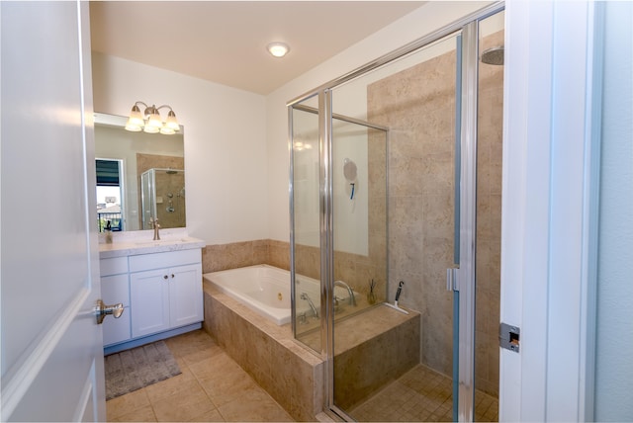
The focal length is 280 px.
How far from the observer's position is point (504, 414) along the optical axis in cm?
62

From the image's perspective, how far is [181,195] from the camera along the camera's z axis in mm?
2883

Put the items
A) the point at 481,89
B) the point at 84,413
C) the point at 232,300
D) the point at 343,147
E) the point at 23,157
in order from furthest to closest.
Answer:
the point at 232,300, the point at 343,147, the point at 481,89, the point at 84,413, the point at 23,157

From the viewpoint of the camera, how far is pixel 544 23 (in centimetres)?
52

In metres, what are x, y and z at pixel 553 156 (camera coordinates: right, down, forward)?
(0.44, -0.10, 0.51)

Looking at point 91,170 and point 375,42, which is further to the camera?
point 375,42

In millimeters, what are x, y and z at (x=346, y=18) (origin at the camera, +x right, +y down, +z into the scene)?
(216, -1383, 1989)

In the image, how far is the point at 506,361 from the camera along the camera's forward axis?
605 millimetres

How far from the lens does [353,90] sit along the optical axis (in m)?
1.68

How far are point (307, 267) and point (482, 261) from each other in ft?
3.63

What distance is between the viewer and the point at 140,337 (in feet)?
7.71

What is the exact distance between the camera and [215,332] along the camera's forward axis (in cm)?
249

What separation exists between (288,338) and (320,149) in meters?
1.22

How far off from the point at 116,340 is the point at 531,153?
2.83 metres

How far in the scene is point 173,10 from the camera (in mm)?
1874

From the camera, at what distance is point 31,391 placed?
1.10ft

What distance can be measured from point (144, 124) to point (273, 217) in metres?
1.62

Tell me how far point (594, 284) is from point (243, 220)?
10.3 feet

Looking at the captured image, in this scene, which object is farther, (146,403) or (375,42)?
(375,42)

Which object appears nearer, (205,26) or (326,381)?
(326,381)

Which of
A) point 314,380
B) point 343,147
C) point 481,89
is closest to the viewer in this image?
point 481,89

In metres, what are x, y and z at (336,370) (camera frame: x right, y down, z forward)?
(0.12, 0.93, 1.63)

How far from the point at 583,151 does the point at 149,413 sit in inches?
90.3
